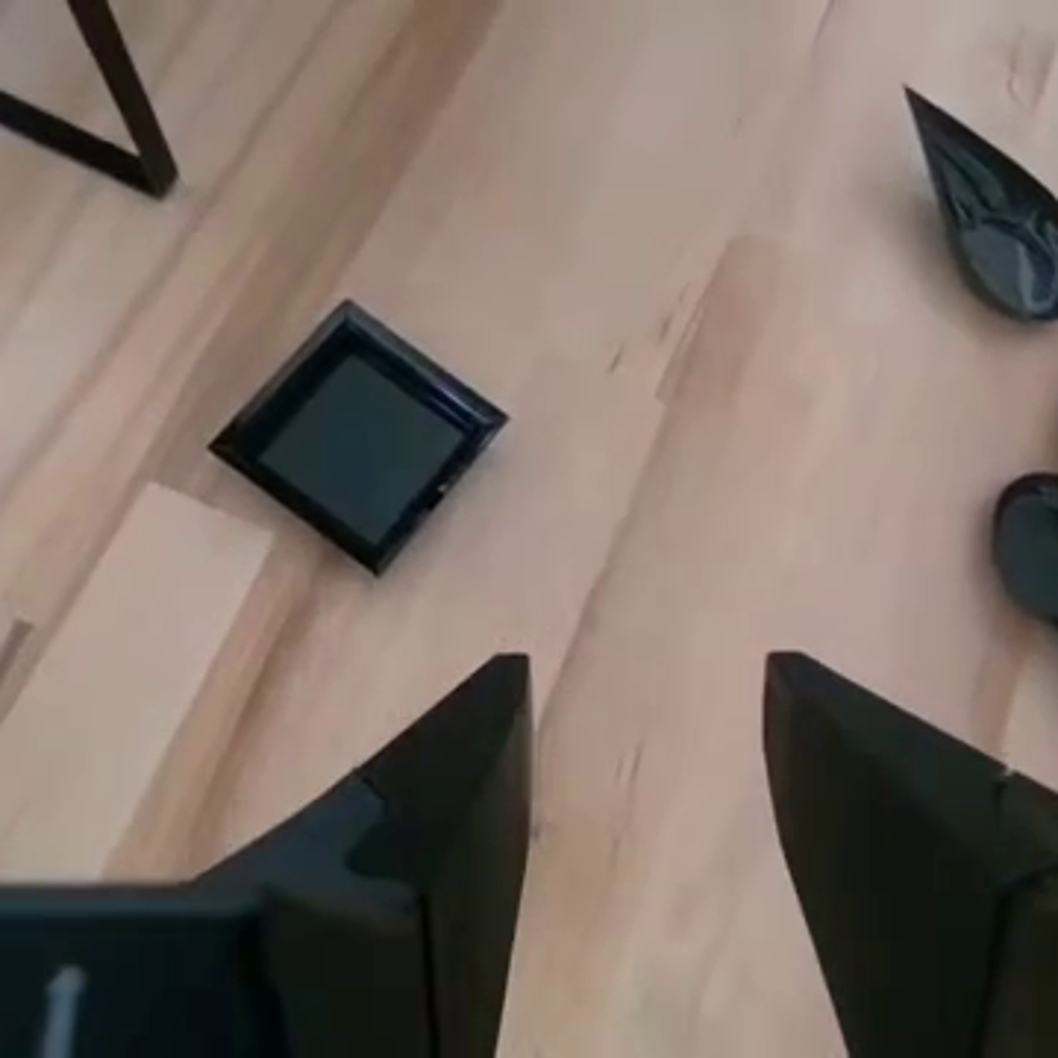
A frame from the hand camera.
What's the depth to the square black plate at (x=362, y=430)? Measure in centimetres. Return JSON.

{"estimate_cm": 28.8}

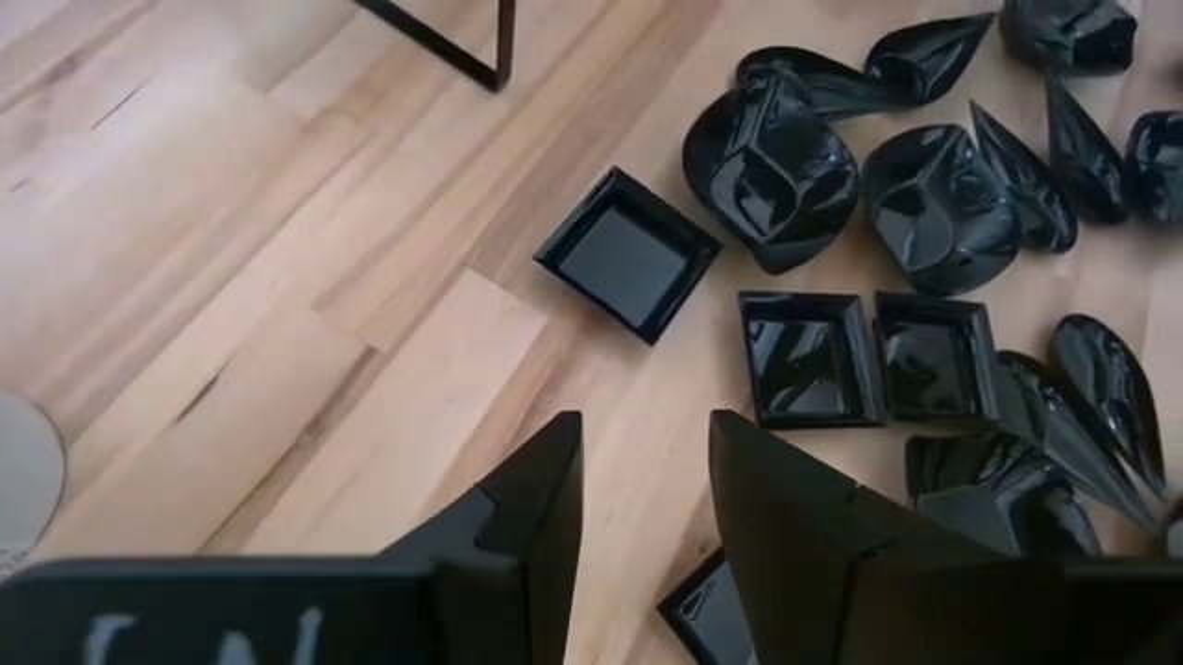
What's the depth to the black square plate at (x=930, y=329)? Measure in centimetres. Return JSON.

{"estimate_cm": 28.6}

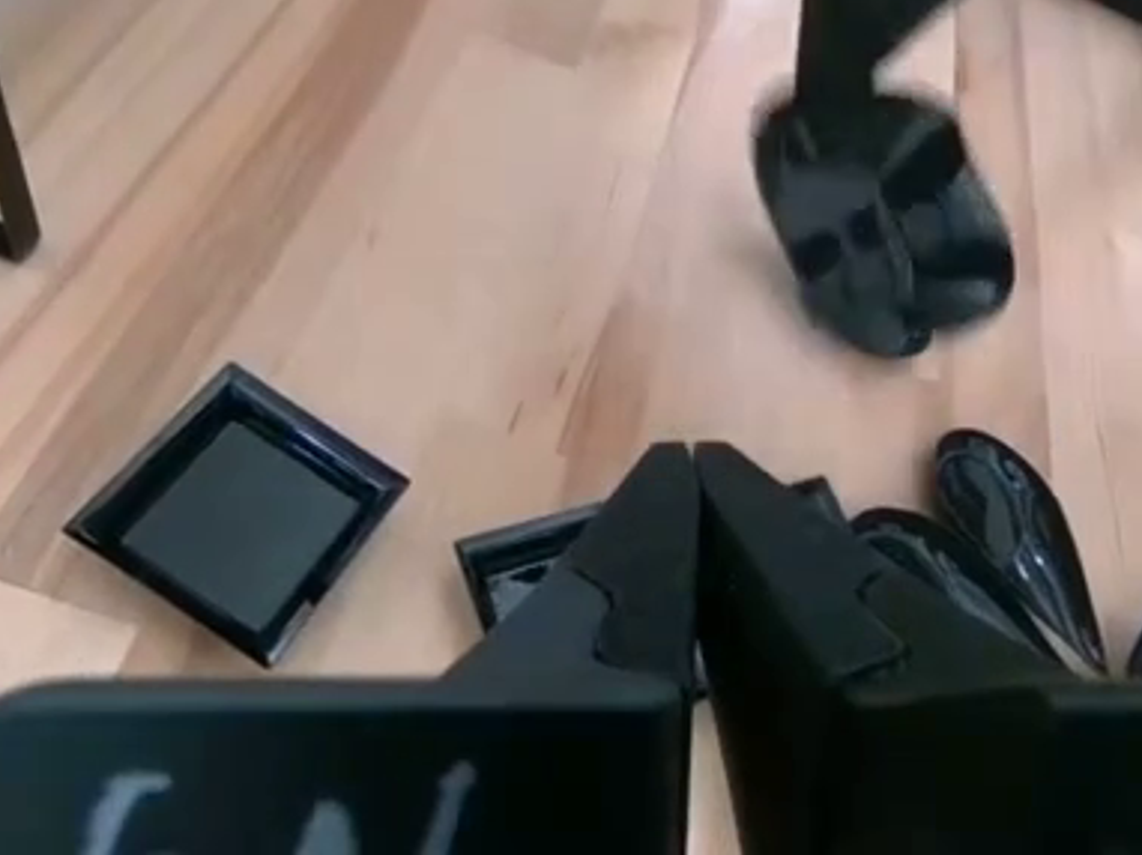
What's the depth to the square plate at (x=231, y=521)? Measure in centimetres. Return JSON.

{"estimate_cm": 26.0}

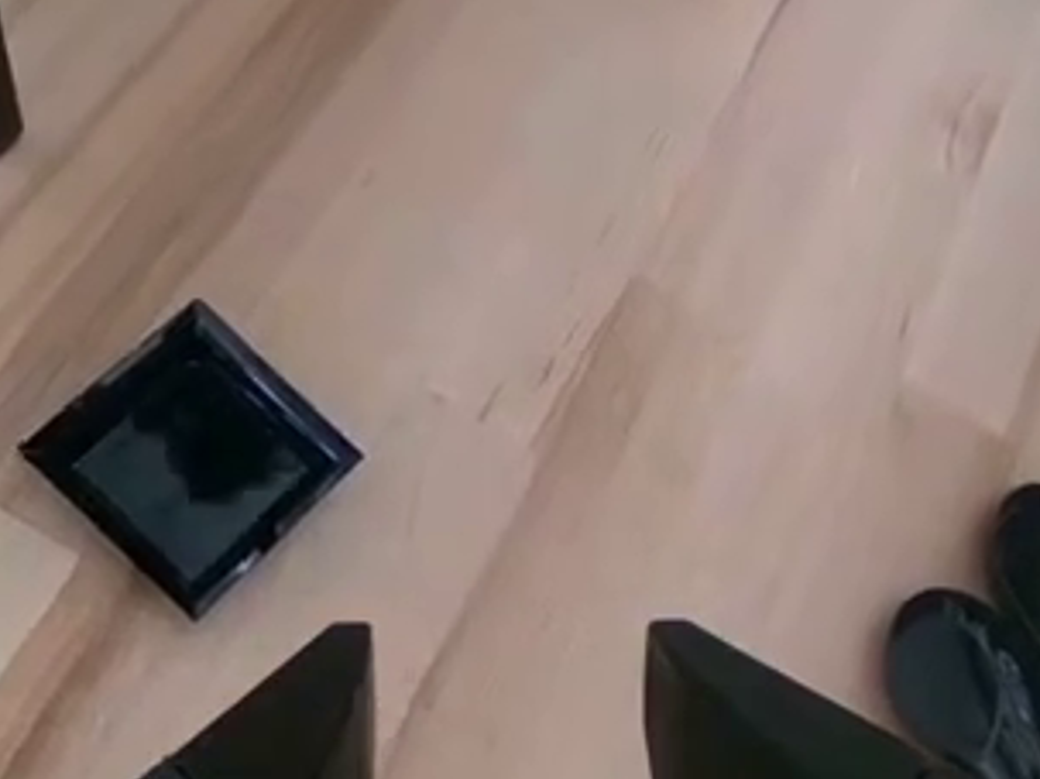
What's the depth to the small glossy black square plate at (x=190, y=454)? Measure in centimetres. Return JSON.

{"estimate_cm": 29.2}

